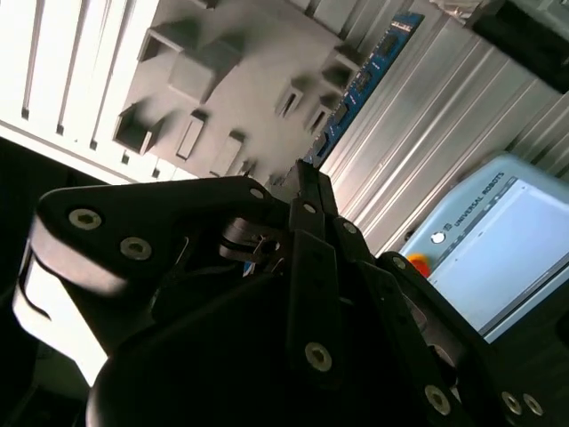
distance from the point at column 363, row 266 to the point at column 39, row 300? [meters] 0.083 m
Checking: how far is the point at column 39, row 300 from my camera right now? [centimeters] 8.0 cm
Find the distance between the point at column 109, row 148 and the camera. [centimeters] 42.8 cm
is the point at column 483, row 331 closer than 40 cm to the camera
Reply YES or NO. NO
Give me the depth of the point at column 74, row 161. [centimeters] 43.7 cm
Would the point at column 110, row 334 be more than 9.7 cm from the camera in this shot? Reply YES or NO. NO
